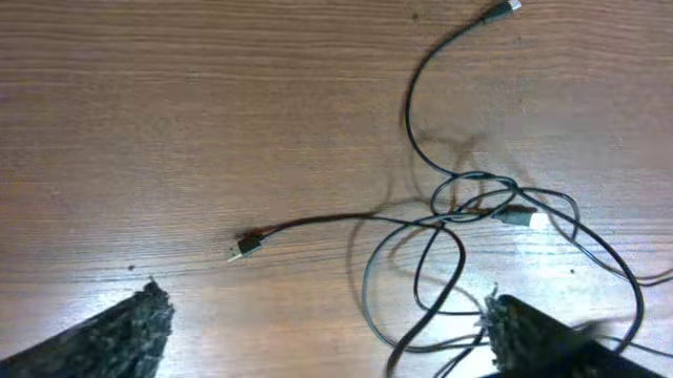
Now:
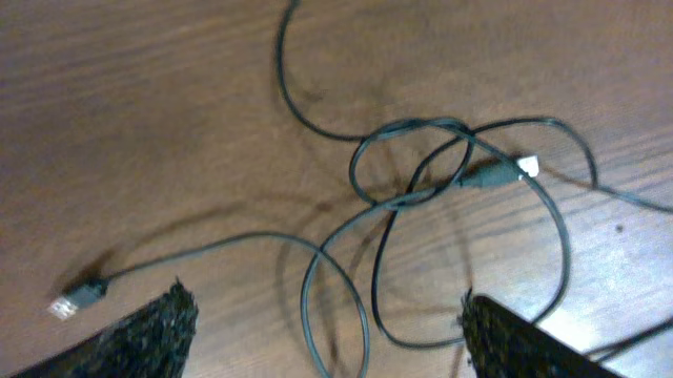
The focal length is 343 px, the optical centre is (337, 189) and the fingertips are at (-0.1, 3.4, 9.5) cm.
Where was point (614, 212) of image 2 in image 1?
[574, 261]
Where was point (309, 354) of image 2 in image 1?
[360, 292]
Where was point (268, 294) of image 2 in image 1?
[341, 251]
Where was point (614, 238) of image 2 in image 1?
[566, 276]
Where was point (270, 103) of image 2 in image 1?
[391, 126]
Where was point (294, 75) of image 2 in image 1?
[415, 112]
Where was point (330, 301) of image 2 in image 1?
[380, 264]
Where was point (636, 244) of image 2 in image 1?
[577, 282]
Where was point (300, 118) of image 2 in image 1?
[414, 145]
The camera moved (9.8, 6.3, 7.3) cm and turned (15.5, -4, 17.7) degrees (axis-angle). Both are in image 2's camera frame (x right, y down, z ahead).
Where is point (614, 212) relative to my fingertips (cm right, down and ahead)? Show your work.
Same point in image 1: (574, 261)
Lens distortion: small
Corrected for the turn = (574, 261) rotated by (-15.5, 4, -17.7) degrees = (657, 278)
Disparity in y = 278 − 212 = 66 px
Pixels from centre = 278 − 189 = 89 px
Depth = (focal length × move down − pixels from centre × move ahead) / disparity = (343 × 6.3 − 89 × 7.3) / 66 = (2160.9 − 649.7) / 66 = 1511.2 / 66 = 22.9 cm
Right of the camera ≈ 18.8 cm
Down from the camera ≈ 1.5 cm
From the fingertips = (right, down, depth) − fingertips = (18.8, 1.5, 22.9) − (-0.1, 3.4, 9.5) = (18.9, -1.9, 13.4) cm
If I closed now, would that point be between the fingertips? no
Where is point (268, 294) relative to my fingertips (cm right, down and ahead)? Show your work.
Same point in image 1: (341, 251)
Lens distortion: small
Corrected for the turn = (341, 251) rotated by (-15.5, 4, -17.7) degrees = (402, 345)
Disparity in x = 402 − 268 = 134 px
Pixels from centre = 402 − 337 = 65 px
Depth = (focal length × move right − pixels from centre × move ahead) / disparity = (343 × 9.8 − 65 × 7.3) / 134 = (3361.4 − 474.5) / 134 = 2886.9 / 134 = 21.5 cm
Right of the camera = (x − centre x) × depth / focal length = (268 − 337) × 21.5 / 343 = -4.3 cm
Down from the camera = (y − centre y) × depth / focal length = (294 − 189) × 21.5 / 343 = 6.6 cm
From the fingertips = (right, down, depth) − fingertips = (-4.3, 6.6, 21.5) − (-0.1, 3.4, 9.5) = (-4.2, 3.2, 12.0) cm
If I closed now, would that point be between the fingertips? no
